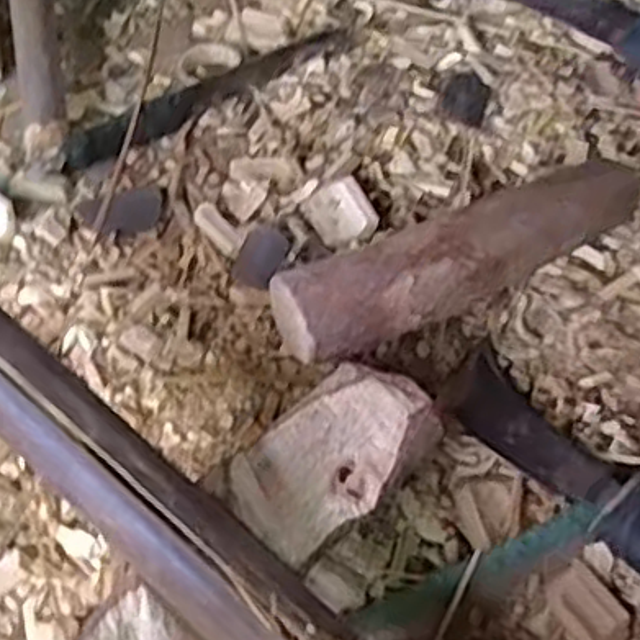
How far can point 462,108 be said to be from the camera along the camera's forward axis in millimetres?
729

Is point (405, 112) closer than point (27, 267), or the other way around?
point (27, 267)

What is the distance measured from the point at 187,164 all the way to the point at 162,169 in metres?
0.020

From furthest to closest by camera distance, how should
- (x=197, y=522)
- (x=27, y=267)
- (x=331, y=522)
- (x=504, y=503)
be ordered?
(x=27, y=267) > (x=504, y=503) > (x=331, y=522) > (x=197, y=522)

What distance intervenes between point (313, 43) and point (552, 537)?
42.8cm

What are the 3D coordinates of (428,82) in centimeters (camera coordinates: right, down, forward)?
(8.4, -19.2, 75.4)

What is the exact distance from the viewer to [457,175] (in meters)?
0.707

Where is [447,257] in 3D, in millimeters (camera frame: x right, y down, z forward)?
(78, -40, 601)

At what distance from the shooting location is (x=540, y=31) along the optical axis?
2.555 ft

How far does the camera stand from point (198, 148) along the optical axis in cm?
71.4

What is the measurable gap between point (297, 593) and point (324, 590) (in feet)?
0.250

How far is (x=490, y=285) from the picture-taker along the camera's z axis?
2.050 feet

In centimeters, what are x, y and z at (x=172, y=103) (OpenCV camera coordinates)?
(-11.5, -16.8, 70.0)

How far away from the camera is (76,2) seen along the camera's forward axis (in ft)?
2.577

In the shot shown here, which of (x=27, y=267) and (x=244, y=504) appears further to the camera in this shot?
(x=27, y=267)

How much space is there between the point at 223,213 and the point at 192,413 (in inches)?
6.17

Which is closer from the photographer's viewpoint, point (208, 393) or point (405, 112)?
point (208, 393)

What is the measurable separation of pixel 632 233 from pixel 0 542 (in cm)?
48.4

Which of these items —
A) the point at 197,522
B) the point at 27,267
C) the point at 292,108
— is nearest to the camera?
the point at 197,522

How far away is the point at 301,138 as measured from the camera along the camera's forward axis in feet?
2.387

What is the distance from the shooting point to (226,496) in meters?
0.517

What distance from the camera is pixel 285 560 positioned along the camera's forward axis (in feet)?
1.683

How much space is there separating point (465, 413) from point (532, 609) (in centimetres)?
12.2
